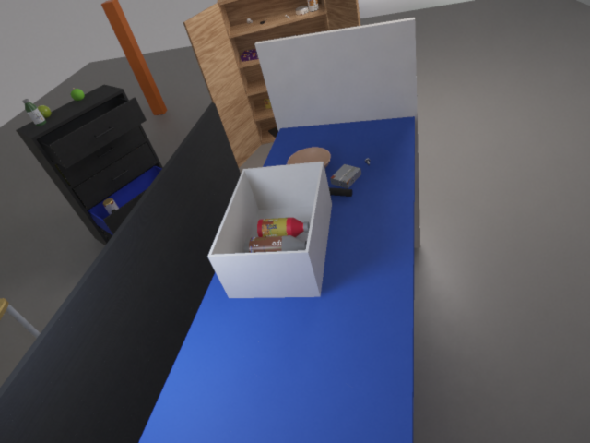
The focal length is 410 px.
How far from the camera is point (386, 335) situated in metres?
0.966

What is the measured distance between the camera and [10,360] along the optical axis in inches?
85.87

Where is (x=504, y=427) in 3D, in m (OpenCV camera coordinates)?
(0.736, 0.723, 1.453)

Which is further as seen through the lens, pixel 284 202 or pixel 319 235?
pixel 284 202

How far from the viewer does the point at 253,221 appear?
53.61 inches

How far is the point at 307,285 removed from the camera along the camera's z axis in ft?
3.503

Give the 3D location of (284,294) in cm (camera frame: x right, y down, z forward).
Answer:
(-2.8, 19.6, 110.9)

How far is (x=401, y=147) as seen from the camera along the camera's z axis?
152.6cm

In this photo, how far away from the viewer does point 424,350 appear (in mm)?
1730

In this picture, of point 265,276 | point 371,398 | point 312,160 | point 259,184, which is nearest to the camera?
point 371,398

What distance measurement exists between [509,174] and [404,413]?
201.2 centimetres

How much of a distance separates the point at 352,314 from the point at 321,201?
0.334 m

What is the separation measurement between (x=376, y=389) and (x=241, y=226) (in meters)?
0.611

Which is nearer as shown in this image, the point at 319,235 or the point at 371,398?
the point at 371,398

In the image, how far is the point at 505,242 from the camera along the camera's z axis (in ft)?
6.763

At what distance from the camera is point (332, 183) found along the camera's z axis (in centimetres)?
144.2

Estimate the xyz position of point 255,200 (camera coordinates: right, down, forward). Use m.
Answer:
(-0.132, -0.070, 1.397)

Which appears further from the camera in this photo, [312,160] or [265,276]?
[312,160]

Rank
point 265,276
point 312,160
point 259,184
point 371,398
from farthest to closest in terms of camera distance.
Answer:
point 312,160
point 259,184
point 265,276
point 371,398

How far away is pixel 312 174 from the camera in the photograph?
129.0 centimetres

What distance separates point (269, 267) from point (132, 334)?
1.861ft

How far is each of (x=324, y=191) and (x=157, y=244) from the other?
615 mm

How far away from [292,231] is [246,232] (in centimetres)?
15.8
